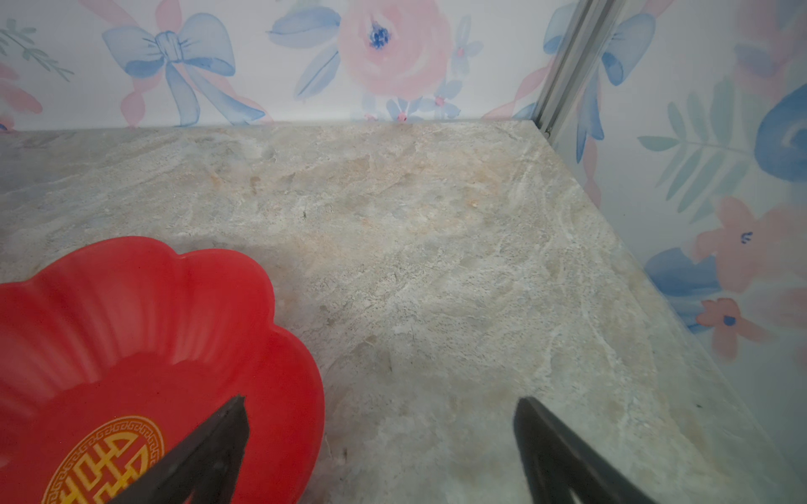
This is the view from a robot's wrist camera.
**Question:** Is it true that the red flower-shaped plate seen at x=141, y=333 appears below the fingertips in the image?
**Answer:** No.

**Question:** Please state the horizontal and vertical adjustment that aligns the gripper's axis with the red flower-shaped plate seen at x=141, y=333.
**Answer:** It's 16.8 cm left and 5.1 cm down in the gripper's frame.

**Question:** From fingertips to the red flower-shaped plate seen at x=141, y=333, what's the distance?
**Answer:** 20.0 cm in a straight line.

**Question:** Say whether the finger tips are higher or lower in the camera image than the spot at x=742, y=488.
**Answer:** In the camera image, the finger tips appear higher than the spot at x=742, y=488.

